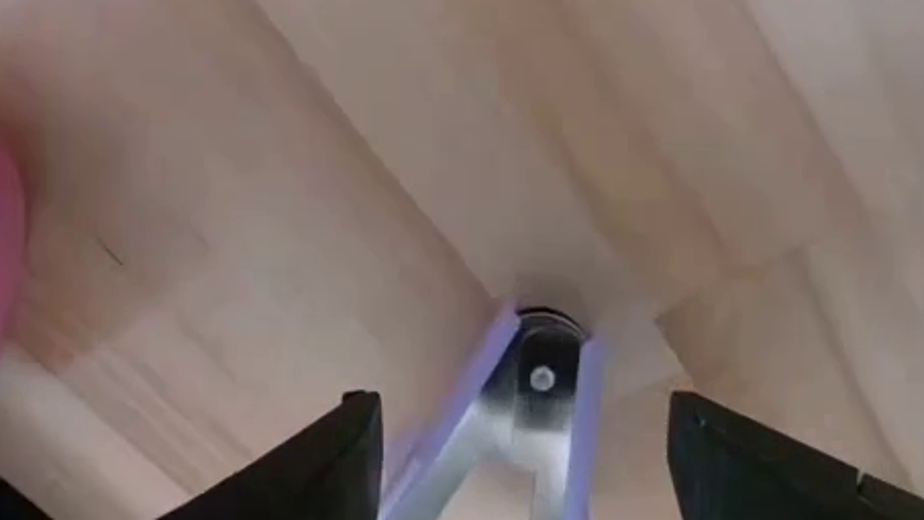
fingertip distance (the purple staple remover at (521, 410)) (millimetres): 4
